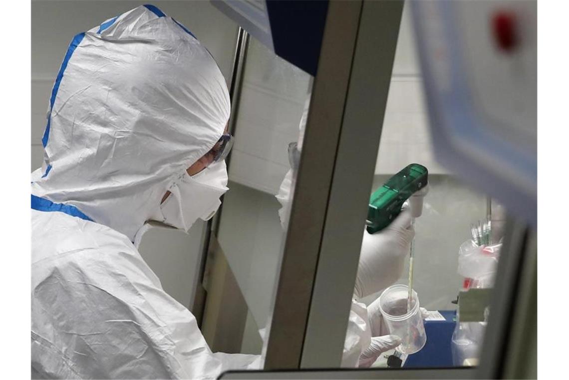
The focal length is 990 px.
how long is the plastic beaker actually, not in the image
A rough figure will do.
0.1 m
Which has more distance from the camera: the white face mask located at x=194, y=197 or the white latex glove located at x=383, y=256?
[1] the white latex glove
[2] the white face mask
2
Camera-to-plastic beaker range?
[1] 0.6 m
[2] 1.3 m
2
